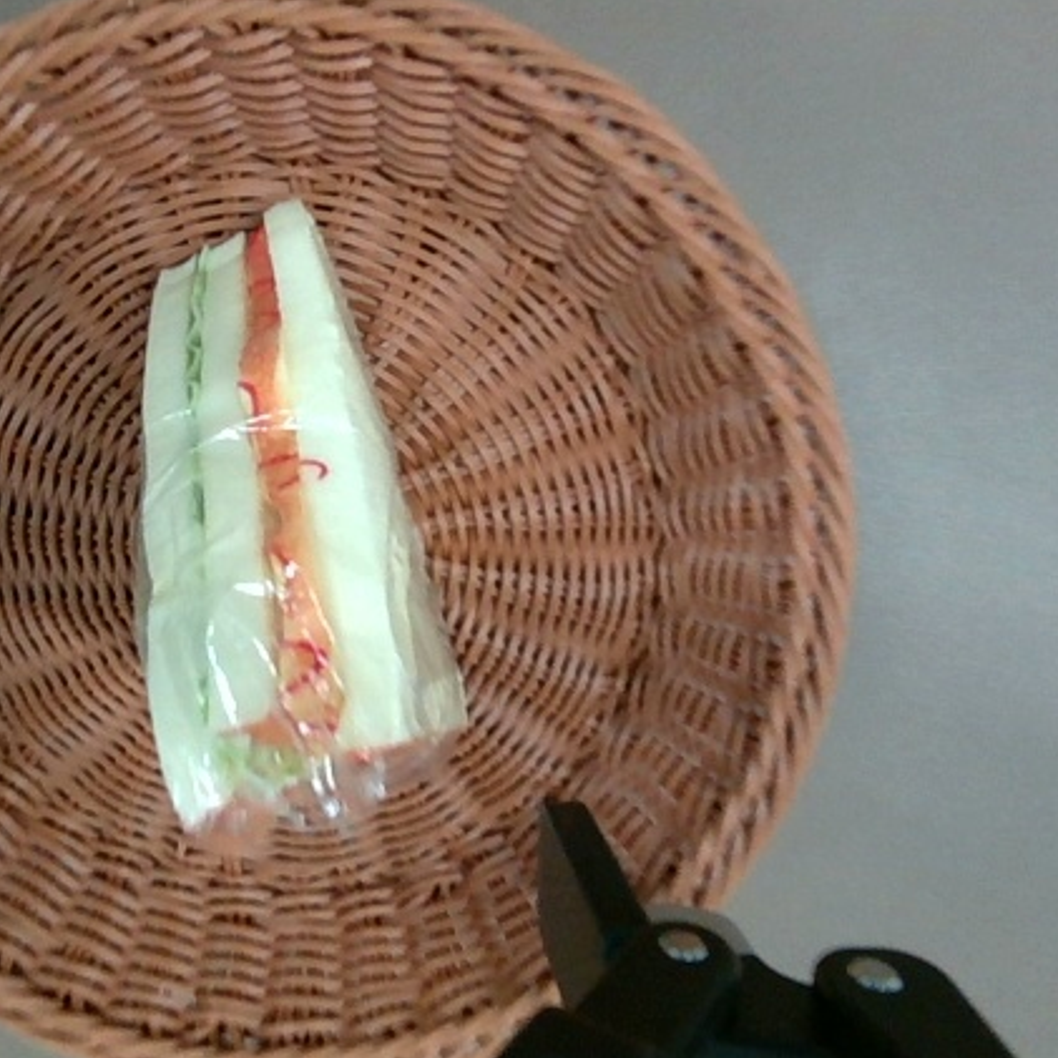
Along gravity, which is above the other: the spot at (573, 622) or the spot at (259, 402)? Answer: the spot at (259, 402)
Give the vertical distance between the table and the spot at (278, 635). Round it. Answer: around 13 cm
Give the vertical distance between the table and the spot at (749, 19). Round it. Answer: around 0 cm
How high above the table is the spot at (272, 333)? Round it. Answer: around 8 cm
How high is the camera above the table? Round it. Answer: around 30 cm
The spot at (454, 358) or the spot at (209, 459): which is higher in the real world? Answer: the spot at (209, 459)
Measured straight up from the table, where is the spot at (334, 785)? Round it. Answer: around 13 cm
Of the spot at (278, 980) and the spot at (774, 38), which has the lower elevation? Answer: the spot at (774, 38)
